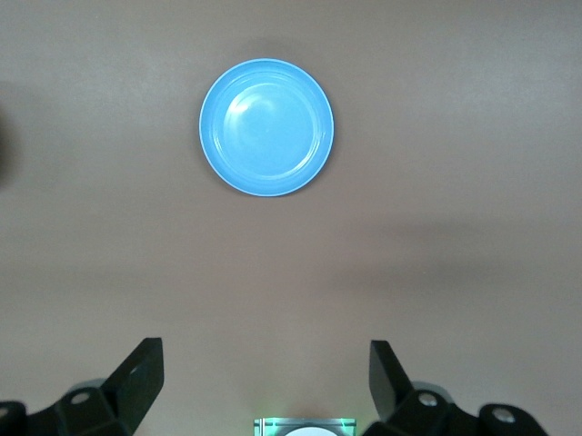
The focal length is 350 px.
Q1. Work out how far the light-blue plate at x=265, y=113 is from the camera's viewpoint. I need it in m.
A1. About 0.535 m.

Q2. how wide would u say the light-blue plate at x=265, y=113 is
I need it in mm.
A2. Approximately 201 mm.

